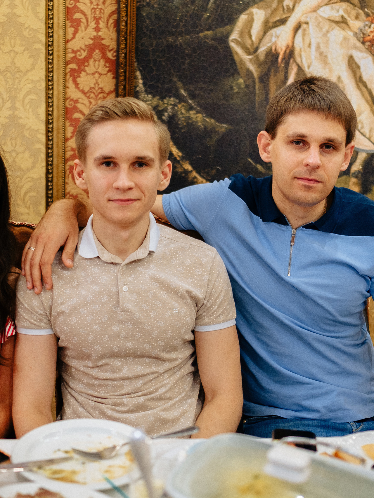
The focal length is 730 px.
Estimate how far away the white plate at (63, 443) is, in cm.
119.7
